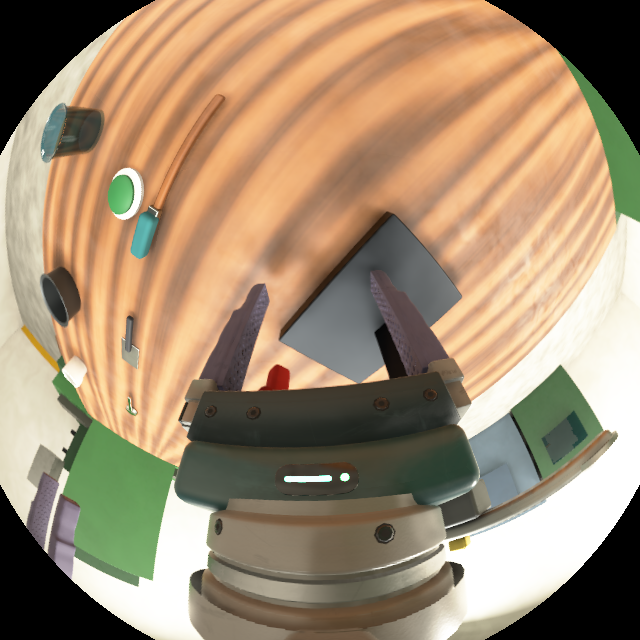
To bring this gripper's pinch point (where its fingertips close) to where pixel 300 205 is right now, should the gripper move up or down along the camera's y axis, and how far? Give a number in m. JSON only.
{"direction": "up", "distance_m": 0.062}

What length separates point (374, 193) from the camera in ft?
0.475

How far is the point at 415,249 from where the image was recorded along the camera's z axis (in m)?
0.153

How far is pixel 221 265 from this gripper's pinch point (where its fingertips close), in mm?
90

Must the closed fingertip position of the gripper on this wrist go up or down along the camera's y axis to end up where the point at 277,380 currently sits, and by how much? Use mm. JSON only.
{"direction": "down", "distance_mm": 67}

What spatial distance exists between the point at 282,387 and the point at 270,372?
0.017 meters

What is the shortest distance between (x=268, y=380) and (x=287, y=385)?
0.045 ft

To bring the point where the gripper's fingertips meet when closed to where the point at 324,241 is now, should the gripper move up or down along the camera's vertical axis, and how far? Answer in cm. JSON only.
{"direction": "up", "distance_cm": 3.7}

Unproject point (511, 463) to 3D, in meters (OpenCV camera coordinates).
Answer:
(2.680, 2.008, 1.689)

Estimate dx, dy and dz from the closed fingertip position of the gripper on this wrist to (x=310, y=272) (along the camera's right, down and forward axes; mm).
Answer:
(-7, -14, 17)

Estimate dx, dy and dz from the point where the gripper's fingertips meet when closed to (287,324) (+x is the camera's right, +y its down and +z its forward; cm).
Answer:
(-3.0, 3.1, 3.8)

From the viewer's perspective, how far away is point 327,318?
0.618 feet

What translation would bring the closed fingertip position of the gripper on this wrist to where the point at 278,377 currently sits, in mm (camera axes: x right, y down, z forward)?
(-27, 65, -25)

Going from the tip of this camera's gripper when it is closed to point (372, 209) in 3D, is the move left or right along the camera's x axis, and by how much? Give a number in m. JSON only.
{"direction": "right", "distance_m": 0.043}

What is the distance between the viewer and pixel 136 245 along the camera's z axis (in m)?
0.137

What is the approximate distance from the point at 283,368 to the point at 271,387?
2.0 cm

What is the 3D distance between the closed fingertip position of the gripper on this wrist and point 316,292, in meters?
0.017

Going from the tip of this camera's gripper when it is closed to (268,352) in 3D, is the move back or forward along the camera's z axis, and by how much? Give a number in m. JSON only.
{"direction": "forward", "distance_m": 0.068}

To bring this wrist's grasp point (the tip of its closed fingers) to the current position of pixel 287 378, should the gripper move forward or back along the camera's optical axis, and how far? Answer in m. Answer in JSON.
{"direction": "back", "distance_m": 0.020}

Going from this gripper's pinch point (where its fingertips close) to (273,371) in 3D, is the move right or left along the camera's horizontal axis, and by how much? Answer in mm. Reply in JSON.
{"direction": "left", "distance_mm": 31}
